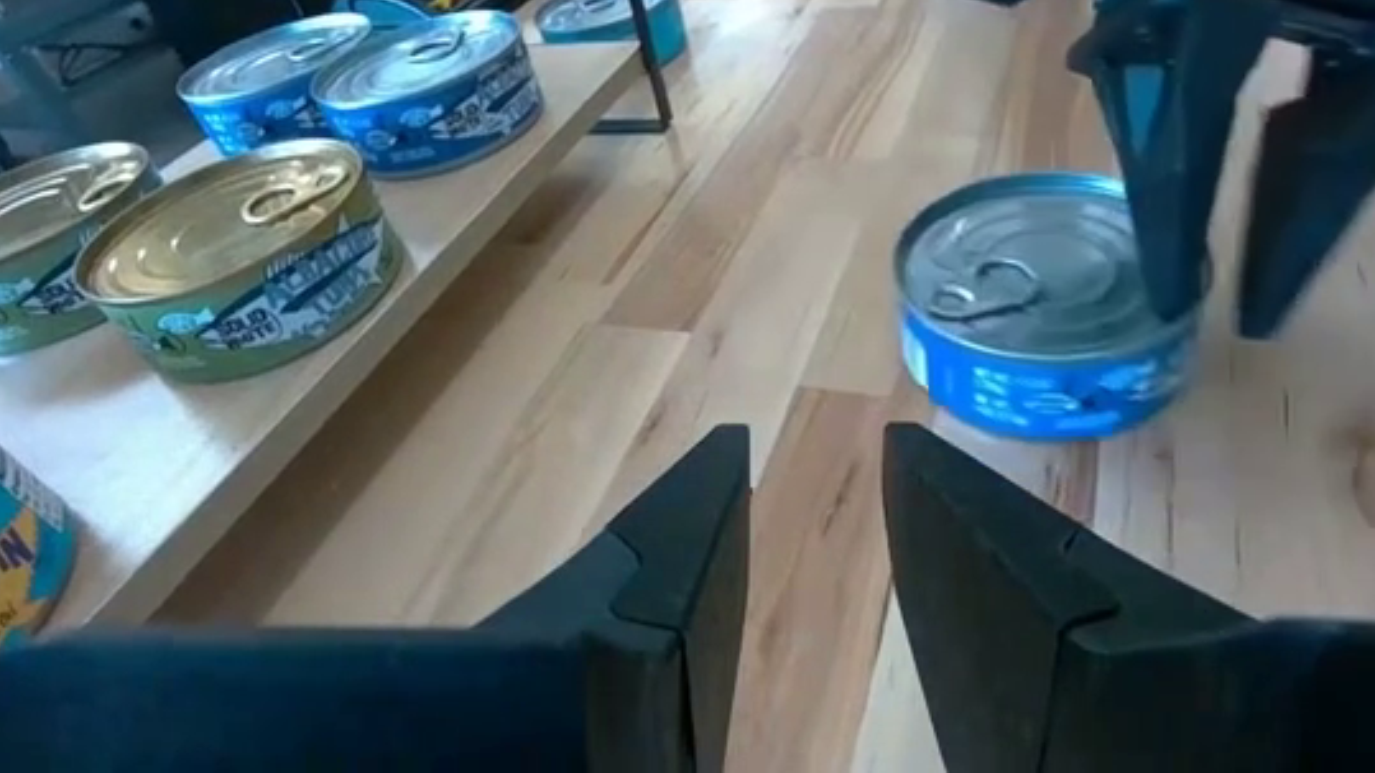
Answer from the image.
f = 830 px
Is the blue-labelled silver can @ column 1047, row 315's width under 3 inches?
Yes

